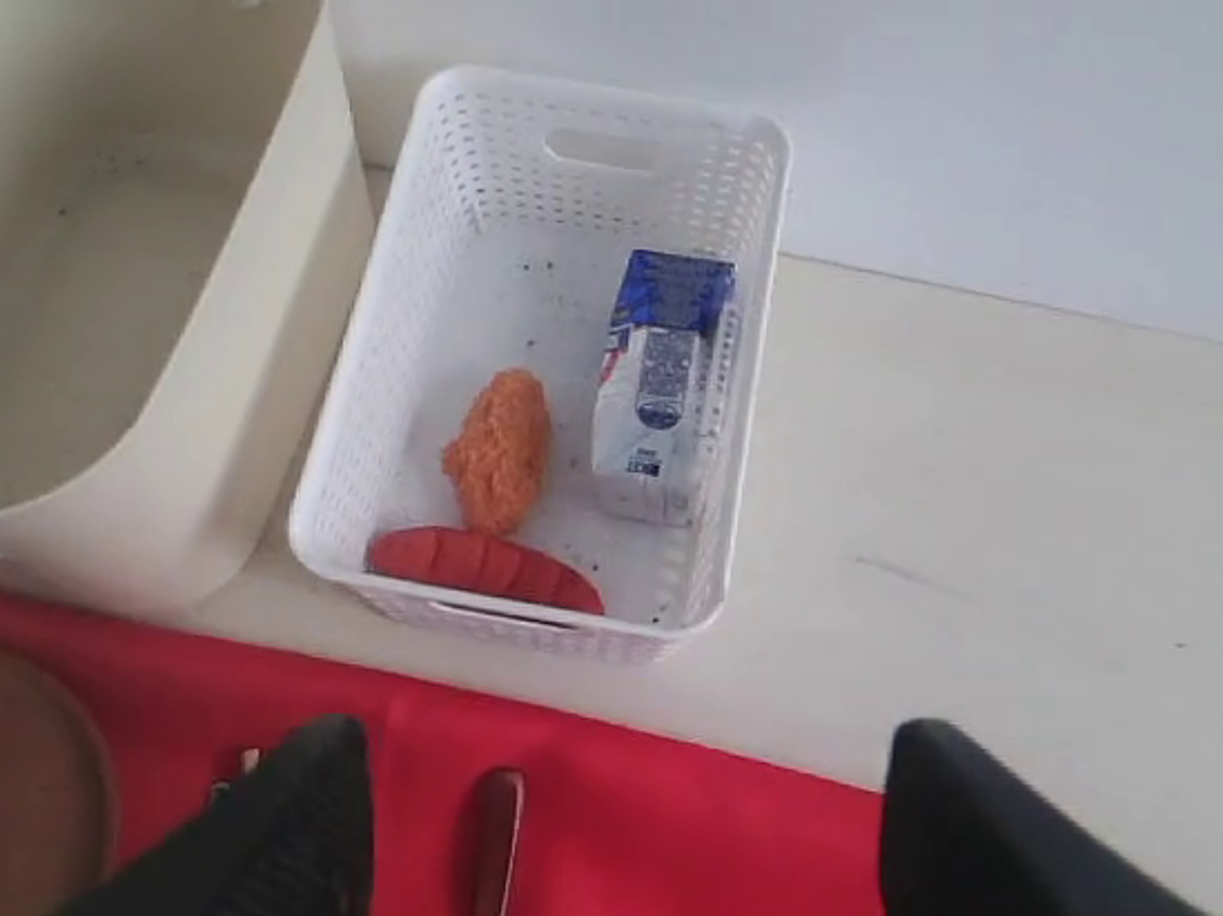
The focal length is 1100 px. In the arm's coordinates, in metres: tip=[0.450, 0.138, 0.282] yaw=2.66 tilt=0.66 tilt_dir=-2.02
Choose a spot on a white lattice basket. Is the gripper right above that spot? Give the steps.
White lattice basket: at (531, 183)
Going straight down, the gripper lands at: (625, 828)
Gap right in the image ≈ -0.046 m
Gap up in the image ≈ 0.268 m
Image right, in the arm's axes = (cos(yaw), sin(yaw)) = (cos(2.66), sin(2.66)) = (-0.886, 0.463)
Image up, in the arm's axes = (-sin(yaw), cos(yaw)) = (-0.463, -0.886)
Move = gap right × image right + gap up × image up = -0.046 × (-0.886, 0.463) + 0.268 × (-0.463, -0.886) = (-0.083, -0.259) m
New position = tip + move = (0.450, 0.138) + (-0.083, -0.259) = (0.367, -0.121) m
Distance to move = √((-0.083)² + (-0.259)²) = 0.272 m
Lined up (within 0.02 m)? 0.272 ≥ 0.02, so no
